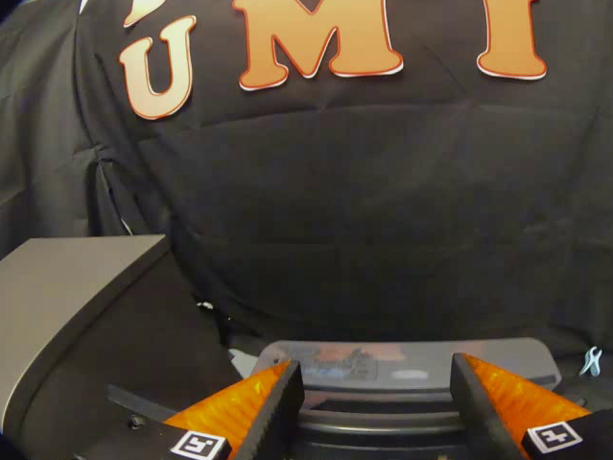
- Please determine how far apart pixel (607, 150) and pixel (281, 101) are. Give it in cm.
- approximately 79.2 centimetres
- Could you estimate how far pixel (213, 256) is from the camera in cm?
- approximately 109.5 centimetres
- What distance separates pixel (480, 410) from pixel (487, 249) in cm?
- approximately 72.5 centimetres
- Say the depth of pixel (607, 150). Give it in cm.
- approximately 45.4 centimetres
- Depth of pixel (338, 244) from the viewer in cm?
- approximately 84.2 centimetres
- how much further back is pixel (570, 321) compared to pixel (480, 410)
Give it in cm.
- approximately 63.4 centimetres
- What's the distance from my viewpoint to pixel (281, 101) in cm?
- approximately 68.2 centimetres
